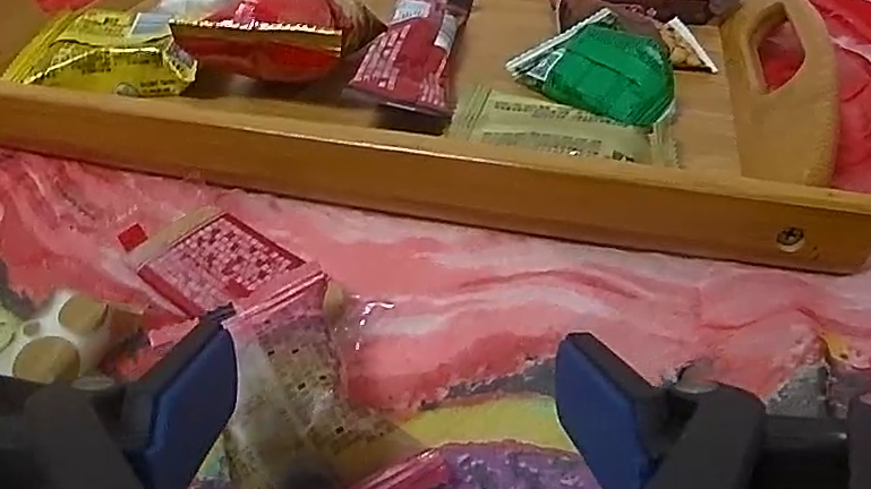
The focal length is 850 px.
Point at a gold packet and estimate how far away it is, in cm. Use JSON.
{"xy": [505, 119], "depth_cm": 27.8}
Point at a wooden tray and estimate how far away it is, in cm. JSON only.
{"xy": [757, 149], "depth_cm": 27.2}
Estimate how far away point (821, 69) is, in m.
0.276
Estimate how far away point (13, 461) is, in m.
0.076
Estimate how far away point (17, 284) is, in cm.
24.0
